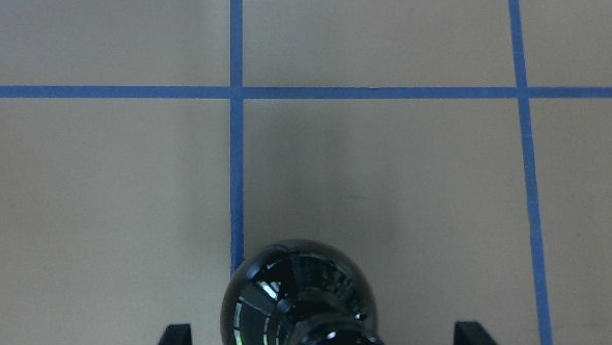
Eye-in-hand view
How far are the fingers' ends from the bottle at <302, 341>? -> 3.6 cm
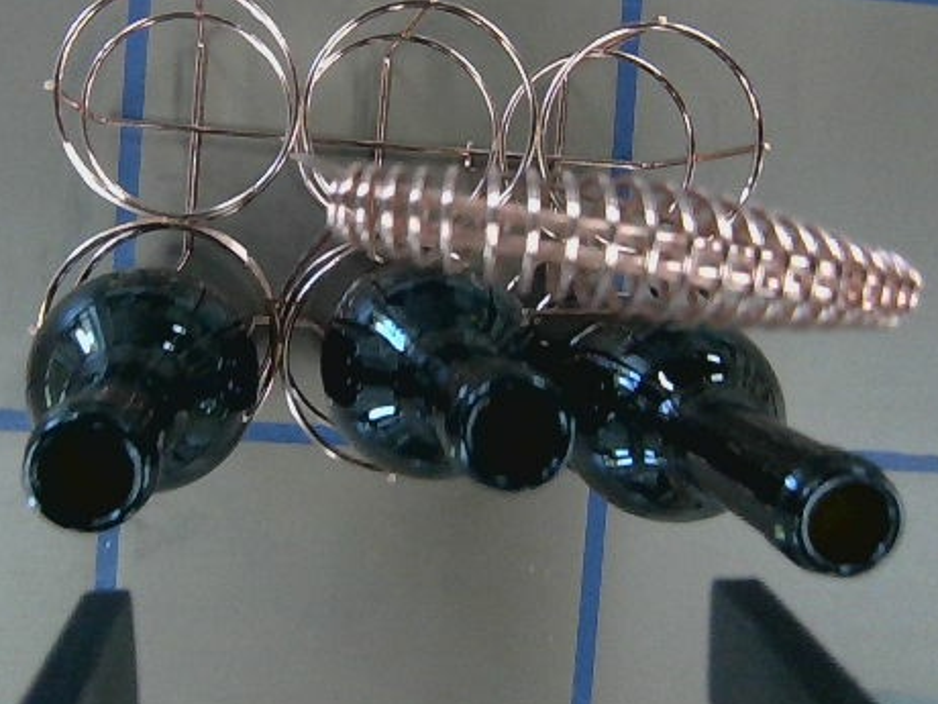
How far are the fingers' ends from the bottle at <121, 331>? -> 14.3 cm
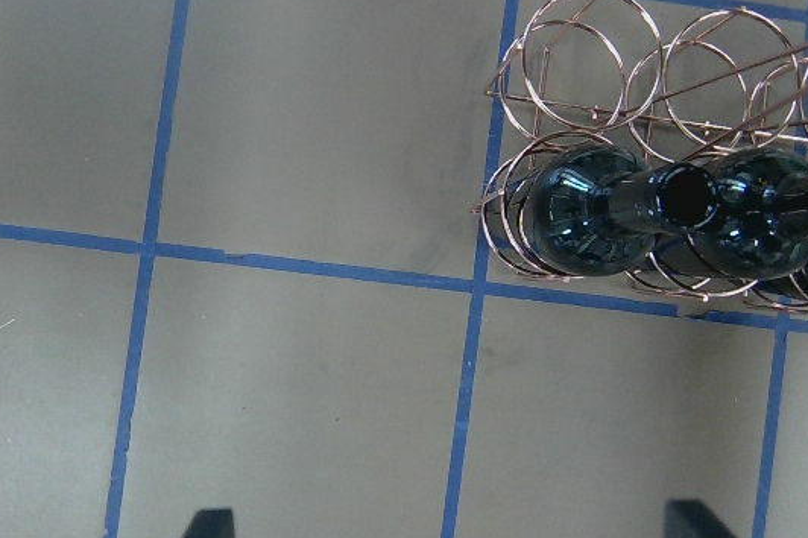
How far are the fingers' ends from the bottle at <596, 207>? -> 22.2 cm
